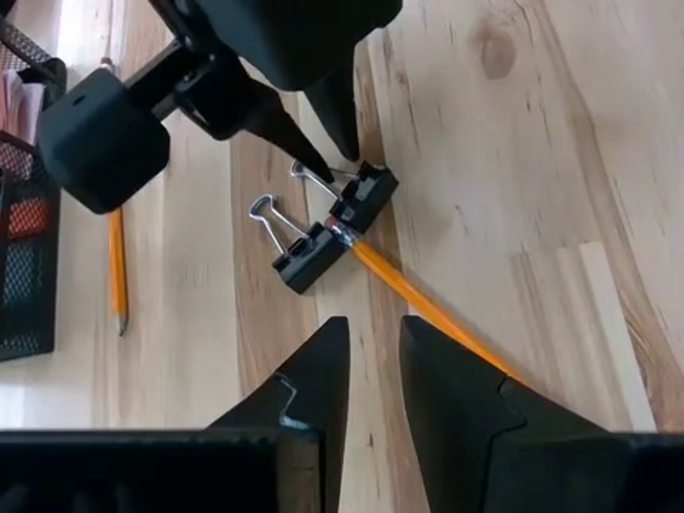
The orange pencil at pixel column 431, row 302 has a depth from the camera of 21 centimetres.
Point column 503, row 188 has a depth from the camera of 22 centimetres.
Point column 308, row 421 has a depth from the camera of 6 centimetres.
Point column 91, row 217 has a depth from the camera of 28 centimetres.
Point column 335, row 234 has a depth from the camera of 23 centimetres.
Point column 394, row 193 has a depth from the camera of 23 centimetres.
